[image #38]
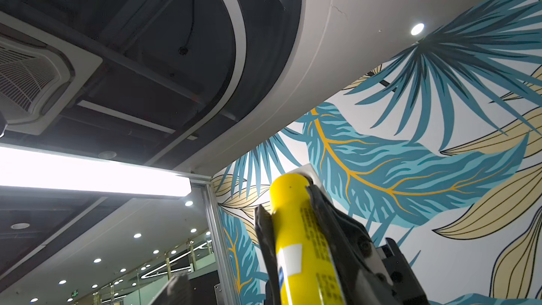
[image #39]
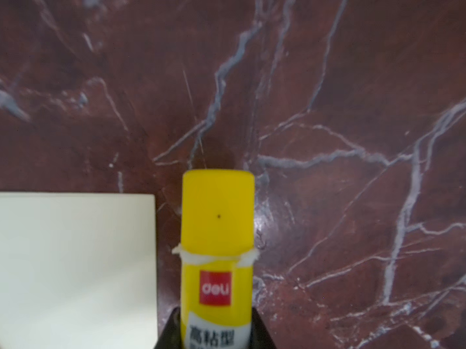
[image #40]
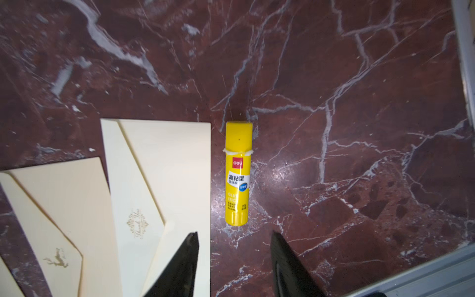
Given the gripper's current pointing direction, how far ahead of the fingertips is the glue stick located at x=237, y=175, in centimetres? around 6.9 cm
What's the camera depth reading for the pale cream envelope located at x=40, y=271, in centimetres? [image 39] around 9.1 cm
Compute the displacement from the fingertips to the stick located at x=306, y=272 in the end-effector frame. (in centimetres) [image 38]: right: 1.3 cm, then up: 0.4 cm, then forward: 0.2 cm
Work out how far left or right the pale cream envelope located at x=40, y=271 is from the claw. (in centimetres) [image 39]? left: 7.2 cm
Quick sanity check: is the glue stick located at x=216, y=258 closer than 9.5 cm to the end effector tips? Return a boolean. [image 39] true
